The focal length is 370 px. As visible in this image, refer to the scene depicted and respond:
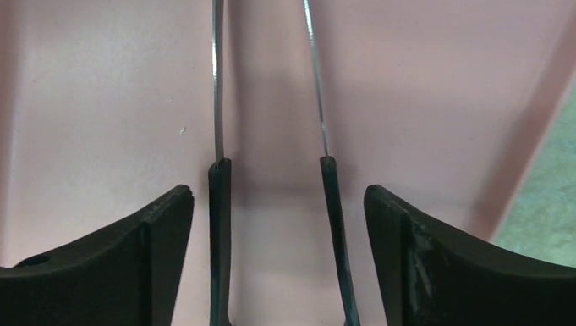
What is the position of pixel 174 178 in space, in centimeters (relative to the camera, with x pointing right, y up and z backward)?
(-5.0, -0.7, -16.2)

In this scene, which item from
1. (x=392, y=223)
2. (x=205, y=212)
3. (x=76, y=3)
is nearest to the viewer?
(x=392, y=223)

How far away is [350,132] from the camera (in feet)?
0.520

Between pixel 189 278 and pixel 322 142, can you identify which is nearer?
pixel 322 142

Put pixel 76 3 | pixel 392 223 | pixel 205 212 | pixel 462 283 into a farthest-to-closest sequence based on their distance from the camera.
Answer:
1. pixel 205 212
2. pixel 76 3
3. pixel 392 223
4. pixel 462 283

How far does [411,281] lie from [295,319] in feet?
0.382

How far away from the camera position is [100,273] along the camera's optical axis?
0.235 feet

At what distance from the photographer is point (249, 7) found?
14.2 centimetres

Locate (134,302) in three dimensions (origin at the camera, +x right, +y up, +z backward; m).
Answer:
(-0.037, -0.033, -0.087)

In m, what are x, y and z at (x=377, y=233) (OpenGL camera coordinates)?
(0.031, -0.024, -0.127)

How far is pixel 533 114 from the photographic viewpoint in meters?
0.158

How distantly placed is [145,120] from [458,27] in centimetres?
13.4

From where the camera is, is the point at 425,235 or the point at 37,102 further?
the point at 37,102

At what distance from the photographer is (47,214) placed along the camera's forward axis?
0.549 ft

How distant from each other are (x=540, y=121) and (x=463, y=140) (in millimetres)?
33

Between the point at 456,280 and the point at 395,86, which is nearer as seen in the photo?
the point at 456,280

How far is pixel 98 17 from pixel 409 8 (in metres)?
0.123

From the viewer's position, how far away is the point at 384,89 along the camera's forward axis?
0.153 m

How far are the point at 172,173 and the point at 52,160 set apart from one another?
5.3 cm

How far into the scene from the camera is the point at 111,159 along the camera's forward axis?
0.159m

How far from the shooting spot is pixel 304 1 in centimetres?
14.2

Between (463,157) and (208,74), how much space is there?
116 millimetres

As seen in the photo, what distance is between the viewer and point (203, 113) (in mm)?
154
